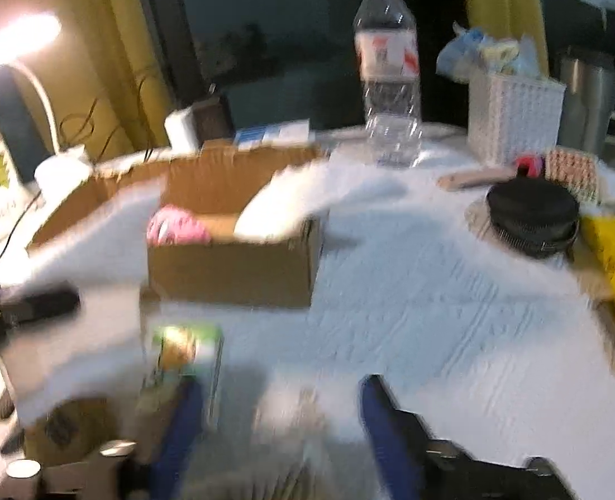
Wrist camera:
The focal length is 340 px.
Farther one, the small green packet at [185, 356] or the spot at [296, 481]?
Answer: The small green packet at [185, 356]
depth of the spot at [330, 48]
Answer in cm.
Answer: 78.3 cm
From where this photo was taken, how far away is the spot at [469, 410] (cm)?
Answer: 15.9 cm
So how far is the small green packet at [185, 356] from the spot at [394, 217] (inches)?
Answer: 8.3 in
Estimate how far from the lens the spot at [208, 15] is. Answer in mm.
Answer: 658 mm
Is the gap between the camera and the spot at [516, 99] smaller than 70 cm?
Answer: Yep
